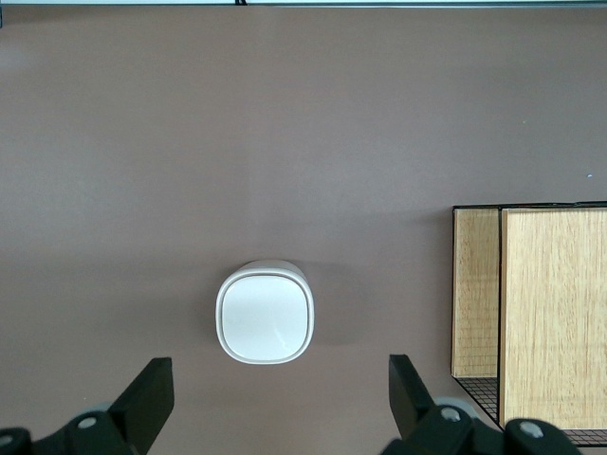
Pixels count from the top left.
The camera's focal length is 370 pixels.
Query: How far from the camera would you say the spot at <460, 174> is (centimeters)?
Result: 62.6 centimeters
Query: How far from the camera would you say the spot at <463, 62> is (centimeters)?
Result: 61.9 centimeters
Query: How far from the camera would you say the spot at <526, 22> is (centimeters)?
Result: 61.9 centimeters
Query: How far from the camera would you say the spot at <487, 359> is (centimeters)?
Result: 61.8 centimeters
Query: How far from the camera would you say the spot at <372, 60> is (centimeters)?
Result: 61.7 centimeters
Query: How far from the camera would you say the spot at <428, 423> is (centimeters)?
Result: 9.2 centimeters
